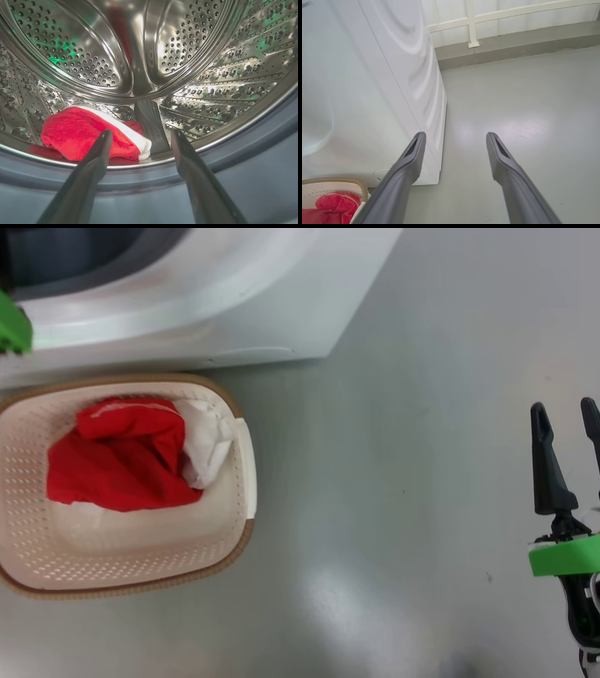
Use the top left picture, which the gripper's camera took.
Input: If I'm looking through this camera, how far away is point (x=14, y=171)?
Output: approximately 5.5 inches
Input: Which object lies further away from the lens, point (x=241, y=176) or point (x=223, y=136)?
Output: point (x=223, y=136)
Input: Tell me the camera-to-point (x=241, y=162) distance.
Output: approximately 5.3 inches
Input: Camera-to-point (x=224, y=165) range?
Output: approximately 5.6 inches
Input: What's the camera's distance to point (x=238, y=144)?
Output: approximately 5.6 inches
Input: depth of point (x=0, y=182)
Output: approximately 5.1 inches
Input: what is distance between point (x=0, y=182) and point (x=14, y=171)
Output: approximately 0.5 inches
